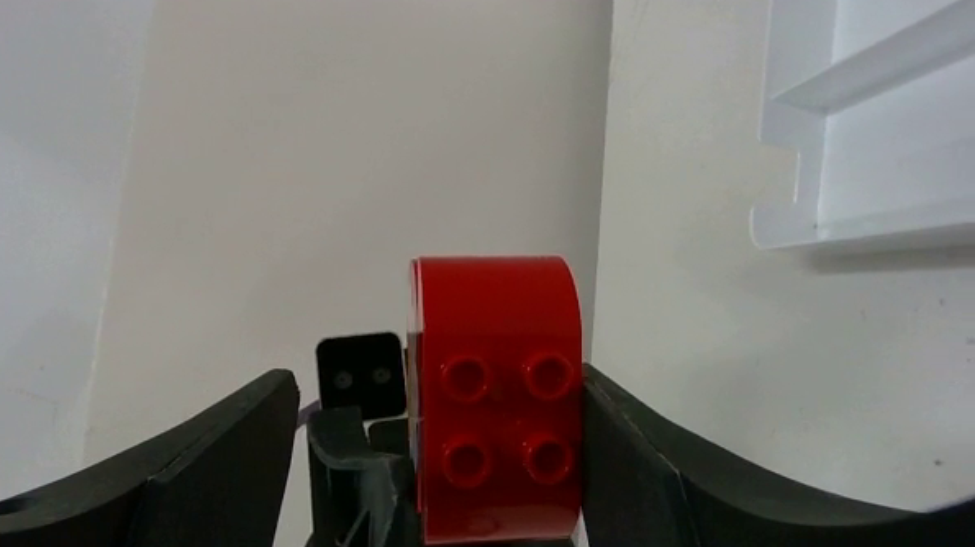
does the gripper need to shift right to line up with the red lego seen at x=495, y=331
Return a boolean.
true
